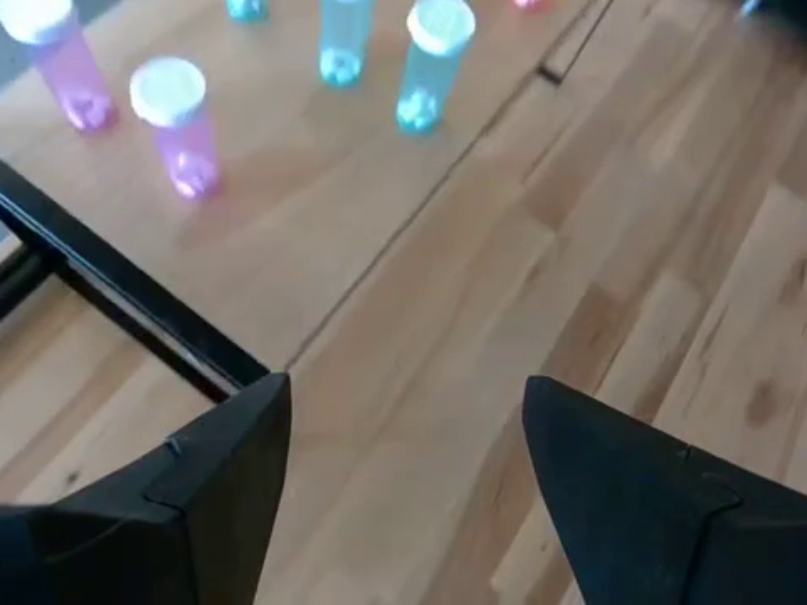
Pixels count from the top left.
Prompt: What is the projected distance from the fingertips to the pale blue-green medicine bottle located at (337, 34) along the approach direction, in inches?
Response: 7.3

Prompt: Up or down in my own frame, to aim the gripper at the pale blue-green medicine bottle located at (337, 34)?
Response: up

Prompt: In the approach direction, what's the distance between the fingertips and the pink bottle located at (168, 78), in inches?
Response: 4.7

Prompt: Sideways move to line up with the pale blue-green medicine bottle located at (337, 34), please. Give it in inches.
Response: left 1.0

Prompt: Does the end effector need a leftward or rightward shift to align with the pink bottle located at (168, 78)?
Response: left

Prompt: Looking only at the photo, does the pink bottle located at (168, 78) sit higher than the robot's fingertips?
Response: yes

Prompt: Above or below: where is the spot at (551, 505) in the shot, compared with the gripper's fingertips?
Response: below

